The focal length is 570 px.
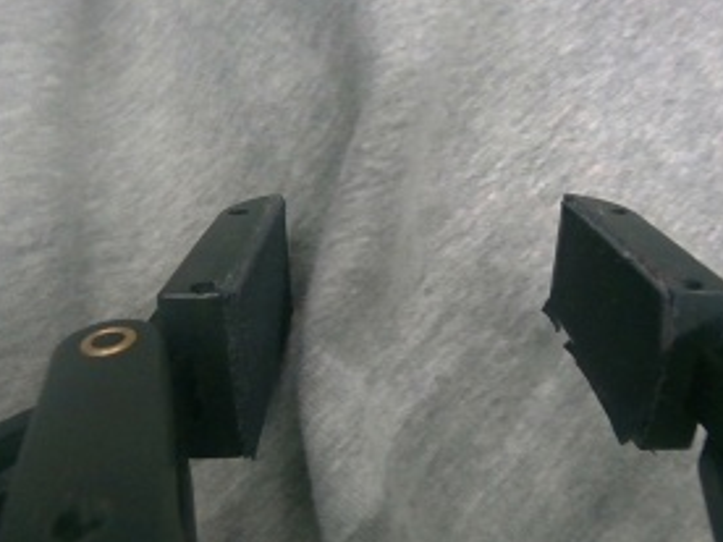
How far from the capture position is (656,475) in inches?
4.07

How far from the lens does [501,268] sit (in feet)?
0.380

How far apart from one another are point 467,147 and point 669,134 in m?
0.051

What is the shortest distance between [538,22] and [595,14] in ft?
0.056

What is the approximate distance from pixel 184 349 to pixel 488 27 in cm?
10.8

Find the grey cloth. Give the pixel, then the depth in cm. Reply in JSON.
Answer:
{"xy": [428, 121], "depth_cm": 12.7}

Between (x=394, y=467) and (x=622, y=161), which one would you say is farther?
(x=622, y=161)

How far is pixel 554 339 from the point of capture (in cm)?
11.1

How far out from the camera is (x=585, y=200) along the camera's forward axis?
0.100m

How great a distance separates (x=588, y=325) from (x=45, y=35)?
0.126 metres

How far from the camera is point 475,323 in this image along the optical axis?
0.111 metres

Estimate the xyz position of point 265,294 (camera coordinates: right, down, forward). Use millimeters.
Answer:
(-15, 4, 88)

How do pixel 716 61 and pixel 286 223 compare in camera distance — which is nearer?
pixel 286 223

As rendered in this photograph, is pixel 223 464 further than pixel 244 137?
No

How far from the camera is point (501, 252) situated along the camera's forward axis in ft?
0.384

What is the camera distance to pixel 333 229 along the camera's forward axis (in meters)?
0.116

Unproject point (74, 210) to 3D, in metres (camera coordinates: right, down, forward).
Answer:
(-0.055, -0.012, 0.112)

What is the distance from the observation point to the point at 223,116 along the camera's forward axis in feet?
0.401
